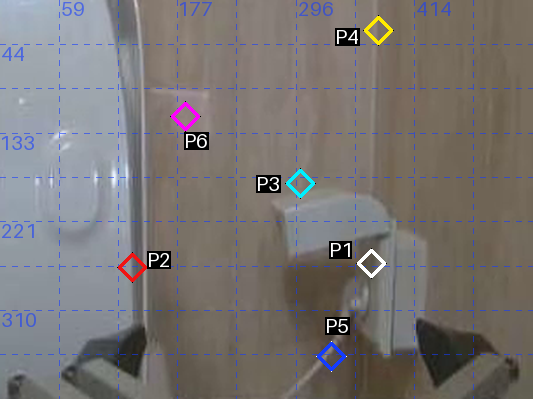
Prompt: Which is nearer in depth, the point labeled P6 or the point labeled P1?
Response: point labeled P1

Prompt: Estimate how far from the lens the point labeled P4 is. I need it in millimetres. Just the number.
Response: 731

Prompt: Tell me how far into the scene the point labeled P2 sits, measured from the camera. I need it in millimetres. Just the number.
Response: 317

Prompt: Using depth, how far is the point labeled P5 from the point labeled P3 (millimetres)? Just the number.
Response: 160

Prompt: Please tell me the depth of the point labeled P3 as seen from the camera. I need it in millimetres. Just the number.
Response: 702

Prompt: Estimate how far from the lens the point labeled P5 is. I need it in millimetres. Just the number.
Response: 660

